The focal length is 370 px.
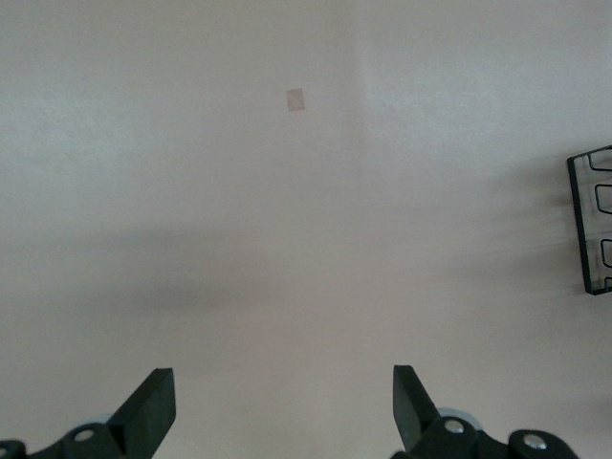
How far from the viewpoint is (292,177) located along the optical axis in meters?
0.55

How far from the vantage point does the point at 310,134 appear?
0.54m

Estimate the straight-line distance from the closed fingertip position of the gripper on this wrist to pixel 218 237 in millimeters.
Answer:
423

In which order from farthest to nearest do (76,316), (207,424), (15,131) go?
1. (207,424)
2. (76,316)
3. (15,131)

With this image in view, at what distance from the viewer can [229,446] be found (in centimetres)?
62.9

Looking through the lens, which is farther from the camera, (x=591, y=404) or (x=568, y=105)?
(x=591, y=404)

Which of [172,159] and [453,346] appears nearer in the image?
[172,159]

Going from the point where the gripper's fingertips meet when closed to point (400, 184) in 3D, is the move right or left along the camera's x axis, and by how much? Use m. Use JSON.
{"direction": "right", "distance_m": 0.147}

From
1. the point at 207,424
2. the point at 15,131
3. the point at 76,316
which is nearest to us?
the point at 15,131

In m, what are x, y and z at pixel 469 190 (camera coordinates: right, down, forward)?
(0.243, -0.065, 0.561)

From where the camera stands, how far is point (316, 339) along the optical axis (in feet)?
1.96

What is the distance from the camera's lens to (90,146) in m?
0.54

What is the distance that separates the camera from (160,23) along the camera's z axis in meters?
0.51

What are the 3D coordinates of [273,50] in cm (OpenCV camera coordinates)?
(-4.9, -25.7, 51.7)

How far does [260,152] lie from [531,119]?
0.40m

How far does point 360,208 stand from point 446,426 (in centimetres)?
46.8

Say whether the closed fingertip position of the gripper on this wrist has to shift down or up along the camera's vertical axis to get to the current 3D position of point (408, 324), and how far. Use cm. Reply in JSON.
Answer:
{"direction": "down", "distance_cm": 8.5}

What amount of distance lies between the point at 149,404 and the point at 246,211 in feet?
1.45

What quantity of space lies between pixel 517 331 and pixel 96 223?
689mm

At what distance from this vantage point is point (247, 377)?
60.7cm

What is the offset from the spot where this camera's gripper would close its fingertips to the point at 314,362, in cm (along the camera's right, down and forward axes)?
(1.9, 14.9, 44.1)

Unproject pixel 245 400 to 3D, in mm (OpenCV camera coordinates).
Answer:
(-106, 277, 614)

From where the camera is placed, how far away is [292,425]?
0.62 metres

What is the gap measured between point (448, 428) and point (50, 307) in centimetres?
65.4

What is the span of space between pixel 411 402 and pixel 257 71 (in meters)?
0.50

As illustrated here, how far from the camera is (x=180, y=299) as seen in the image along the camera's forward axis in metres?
0.58

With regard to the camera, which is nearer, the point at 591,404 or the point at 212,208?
the point at 212,208
